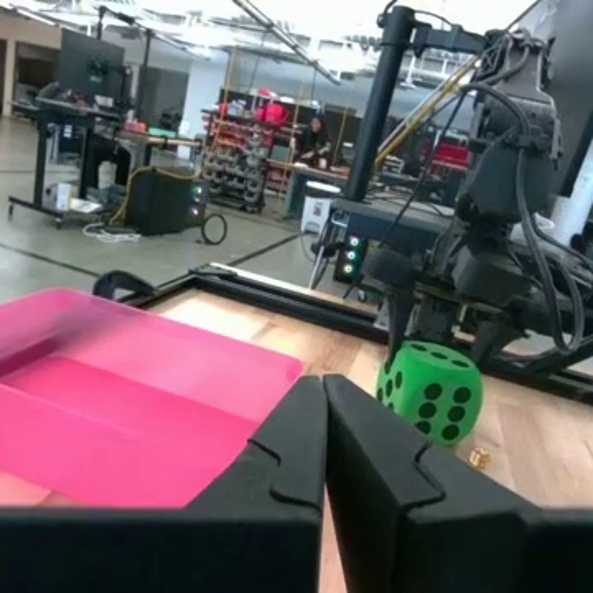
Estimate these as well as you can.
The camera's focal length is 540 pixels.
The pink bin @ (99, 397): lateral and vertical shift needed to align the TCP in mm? 163 to the left, then 181 down
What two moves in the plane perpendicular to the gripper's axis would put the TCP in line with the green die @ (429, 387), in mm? 123 to the right, then 174 down
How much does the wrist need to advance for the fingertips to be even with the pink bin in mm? 309
